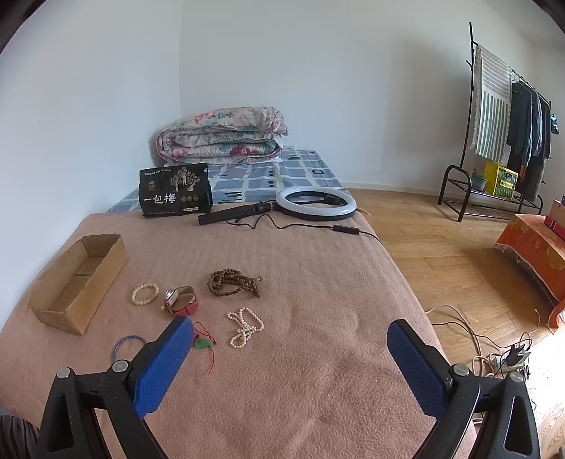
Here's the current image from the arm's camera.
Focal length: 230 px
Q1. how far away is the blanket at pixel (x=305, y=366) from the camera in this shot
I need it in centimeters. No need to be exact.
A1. 27 centimeters

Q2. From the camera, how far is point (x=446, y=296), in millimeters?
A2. 786 millimeters

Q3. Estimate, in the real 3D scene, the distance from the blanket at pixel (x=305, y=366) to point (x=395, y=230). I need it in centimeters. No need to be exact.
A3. 120 centimeters

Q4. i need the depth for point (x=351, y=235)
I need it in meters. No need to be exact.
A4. 0.57 meters

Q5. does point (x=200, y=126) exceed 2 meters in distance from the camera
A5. no

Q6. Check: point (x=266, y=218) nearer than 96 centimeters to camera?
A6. yes

